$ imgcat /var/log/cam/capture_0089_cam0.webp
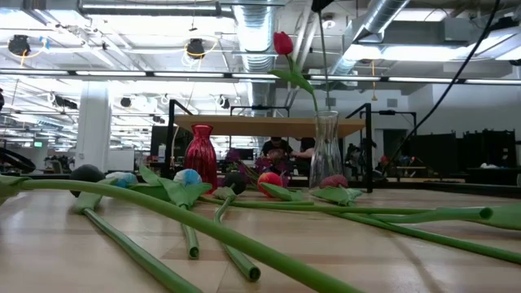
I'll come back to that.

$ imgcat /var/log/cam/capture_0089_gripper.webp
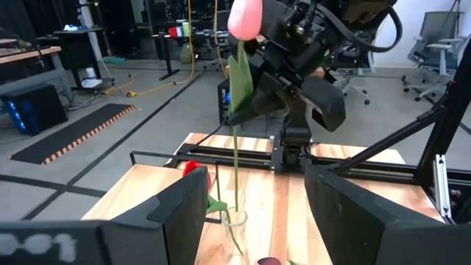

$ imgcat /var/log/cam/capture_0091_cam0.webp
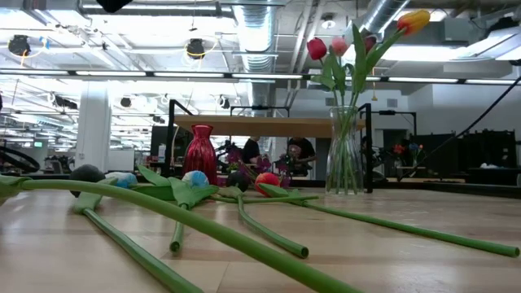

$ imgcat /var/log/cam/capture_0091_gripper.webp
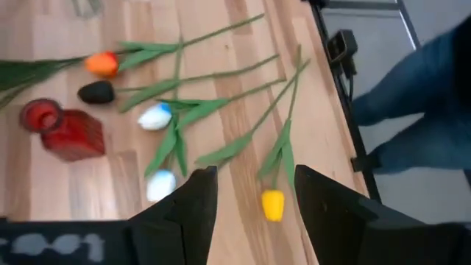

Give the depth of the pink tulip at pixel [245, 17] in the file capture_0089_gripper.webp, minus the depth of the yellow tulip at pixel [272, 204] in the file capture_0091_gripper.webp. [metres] -0.116 m
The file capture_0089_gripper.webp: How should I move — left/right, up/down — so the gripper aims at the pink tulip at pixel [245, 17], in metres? 0.003 m to the left, 0.083 m up
